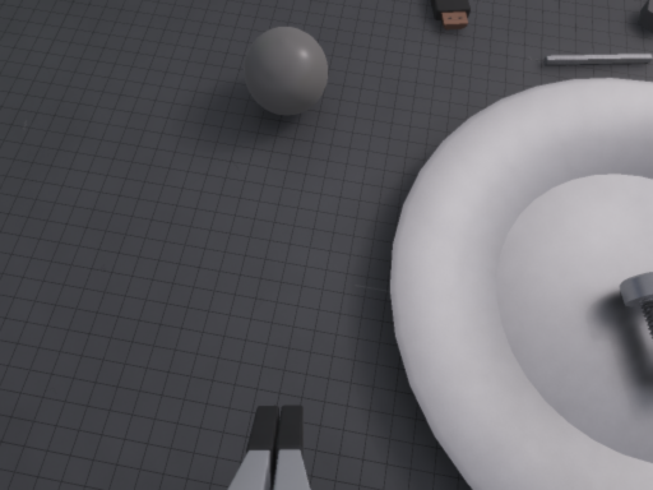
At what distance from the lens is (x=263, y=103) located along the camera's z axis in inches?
10.21

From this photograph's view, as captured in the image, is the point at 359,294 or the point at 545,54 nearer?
the point at 359,294

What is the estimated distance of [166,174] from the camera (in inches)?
10.41

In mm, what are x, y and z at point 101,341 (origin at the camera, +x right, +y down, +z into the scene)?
(-101, 43, 231)

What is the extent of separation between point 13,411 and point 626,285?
0.271 m

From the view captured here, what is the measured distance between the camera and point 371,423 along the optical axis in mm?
220

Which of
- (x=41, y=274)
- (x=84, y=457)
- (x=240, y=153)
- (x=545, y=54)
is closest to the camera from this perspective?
(x=84, y=457)

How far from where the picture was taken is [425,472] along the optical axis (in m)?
0.213

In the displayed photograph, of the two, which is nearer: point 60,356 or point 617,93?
point 60,356

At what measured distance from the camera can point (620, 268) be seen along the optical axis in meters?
0.245

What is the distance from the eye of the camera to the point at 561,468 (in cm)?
20.5

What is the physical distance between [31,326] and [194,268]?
7.6 cm

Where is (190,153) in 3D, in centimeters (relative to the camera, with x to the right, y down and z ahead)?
(-7.1, -4.8, 26.9)

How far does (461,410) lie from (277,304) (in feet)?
0.301

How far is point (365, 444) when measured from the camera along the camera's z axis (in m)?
0.217

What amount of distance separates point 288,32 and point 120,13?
0.124 m

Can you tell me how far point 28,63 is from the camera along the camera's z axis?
29.0 cm
